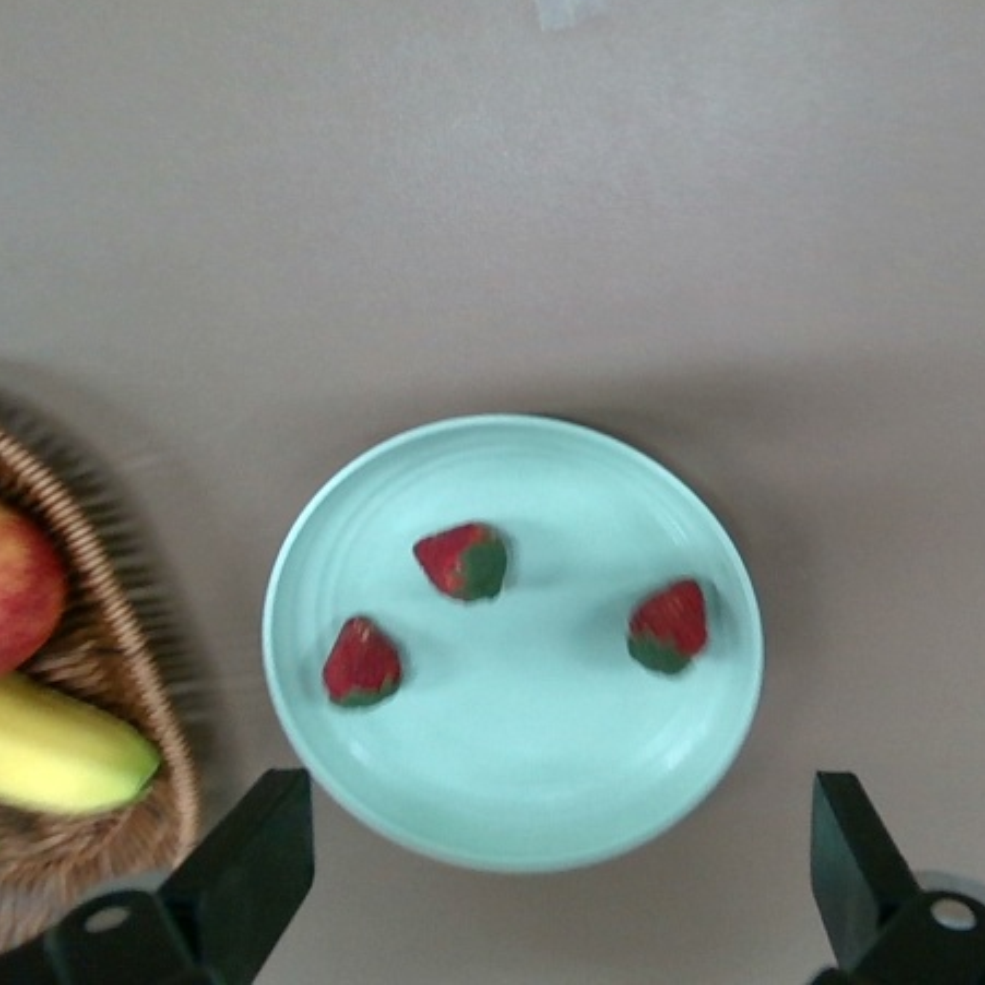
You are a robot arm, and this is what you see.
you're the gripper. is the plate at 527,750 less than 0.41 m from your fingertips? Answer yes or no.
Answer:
Yes.
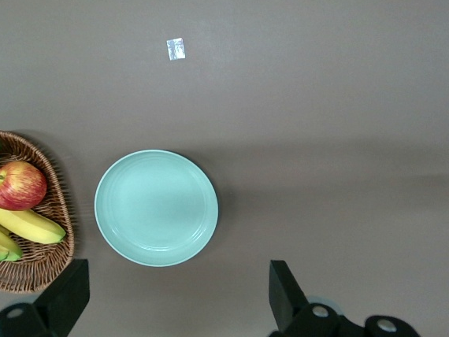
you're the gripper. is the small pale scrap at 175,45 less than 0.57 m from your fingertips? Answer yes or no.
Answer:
Yes.
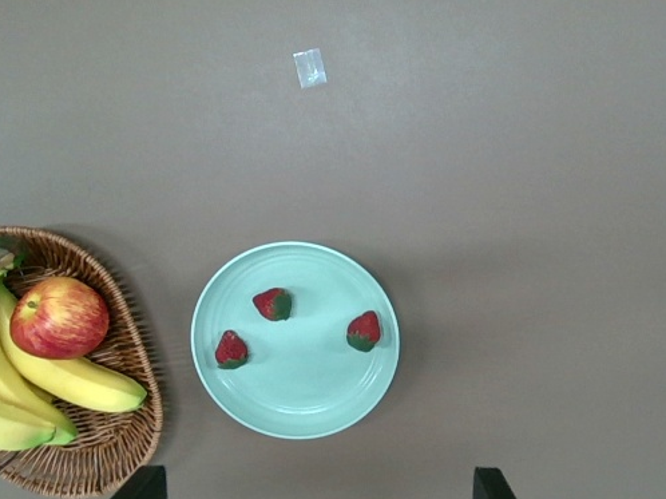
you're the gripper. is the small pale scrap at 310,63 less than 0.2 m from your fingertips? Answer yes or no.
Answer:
No.
